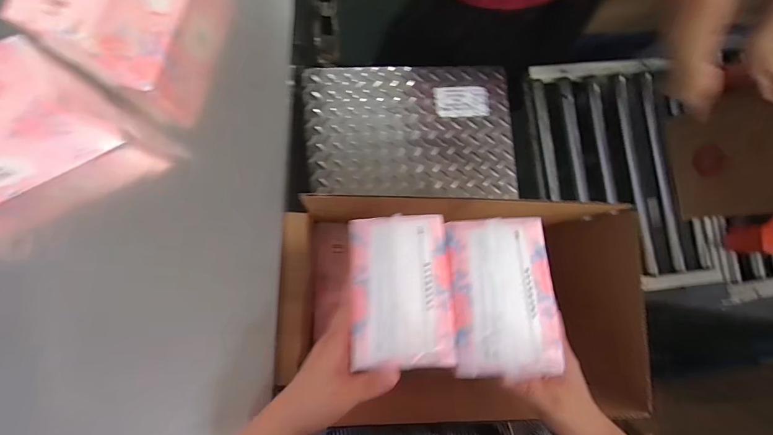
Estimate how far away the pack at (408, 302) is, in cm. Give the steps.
Endpoints: (402, 215), (402, 369)
Actual size ≈ 13.3 cm
Apparent size = 369 − 215 = 154 px
Focal length ≈ 360 px
Depth = focal length × actual size ÷ apparent size = 360 × 13.3 ÷ 154 = 31.1 cm
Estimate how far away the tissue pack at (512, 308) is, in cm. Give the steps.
Endpoints: (506, 218), (506, 379)
Actual size ≈ 13.5 cm
Apparent size = 379 − 218 = 161 px
Depth = focal length × actual size ÷ apparent size = 360 × 13.5 ÷ 161 = 30.2 cm
